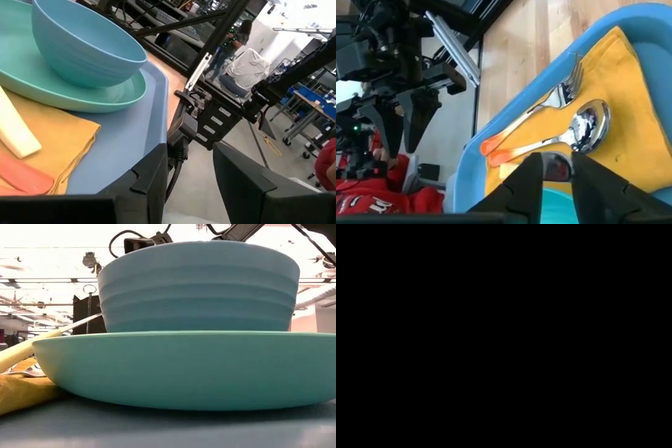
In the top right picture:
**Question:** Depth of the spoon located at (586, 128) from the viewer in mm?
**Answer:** The spoon located at (586, 128) has a depth from the camera of 186 mm.

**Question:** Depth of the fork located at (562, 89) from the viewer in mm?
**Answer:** The fork located at (562, 89) has a depth from the camera of 236 mm.

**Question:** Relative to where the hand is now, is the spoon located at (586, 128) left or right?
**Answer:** Horizontally, the spoon located at (586, 128) is offset from the gripper to the right.

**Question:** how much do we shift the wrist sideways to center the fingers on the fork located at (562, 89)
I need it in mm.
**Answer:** The off-center distance of the fork located at (562, 89) from the gripper centerline is 19 mm right.

